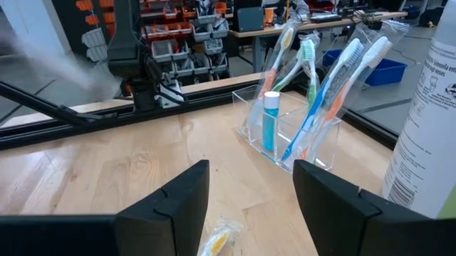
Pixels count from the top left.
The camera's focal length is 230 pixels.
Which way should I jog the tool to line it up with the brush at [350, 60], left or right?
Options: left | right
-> right
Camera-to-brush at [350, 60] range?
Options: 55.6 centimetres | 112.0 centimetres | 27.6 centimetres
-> 27.6 centimetres
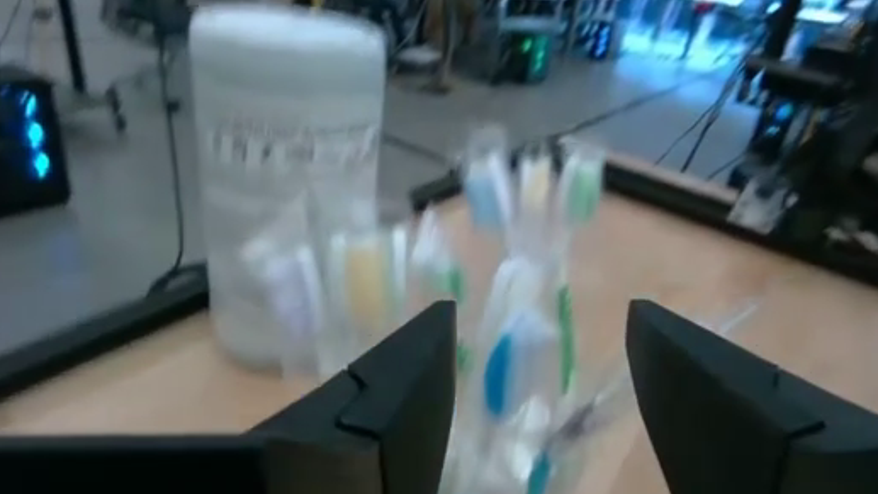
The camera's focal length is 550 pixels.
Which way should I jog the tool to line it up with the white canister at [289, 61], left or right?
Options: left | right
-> left
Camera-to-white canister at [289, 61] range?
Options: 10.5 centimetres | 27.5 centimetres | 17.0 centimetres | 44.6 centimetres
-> 27.5 centimetres
